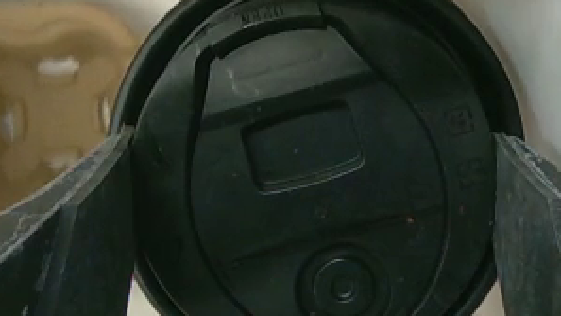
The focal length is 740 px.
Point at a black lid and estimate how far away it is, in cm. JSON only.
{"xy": [316, 103], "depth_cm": 14.0}
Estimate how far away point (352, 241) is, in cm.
14.1
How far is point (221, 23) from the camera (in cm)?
14.1
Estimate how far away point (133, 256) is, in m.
0.138
